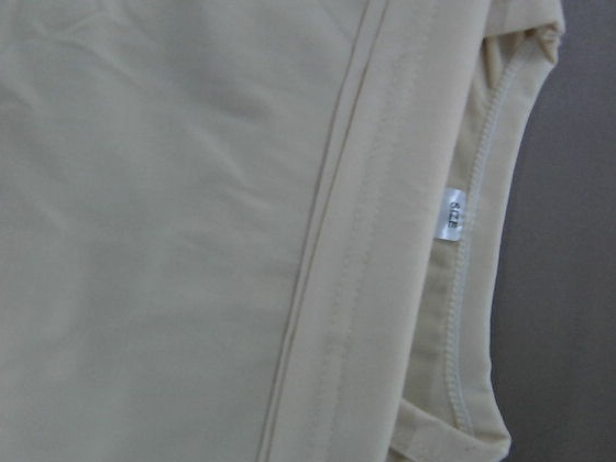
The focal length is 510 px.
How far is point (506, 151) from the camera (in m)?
0.199
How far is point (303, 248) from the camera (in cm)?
18.8
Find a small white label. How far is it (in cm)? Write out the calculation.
Location: (451, 212)
Edges: (447, 240), (458, 189)
Span in pixels = √((458 − 447)² + (240 − 189)²) = 52 px
Real span ≈ 2.0 cm
Distance from the camera = focal length × real span ÷ span in pixels = 510 × 2.0 ÷ 52 = 19.6 cm
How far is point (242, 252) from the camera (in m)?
0.186
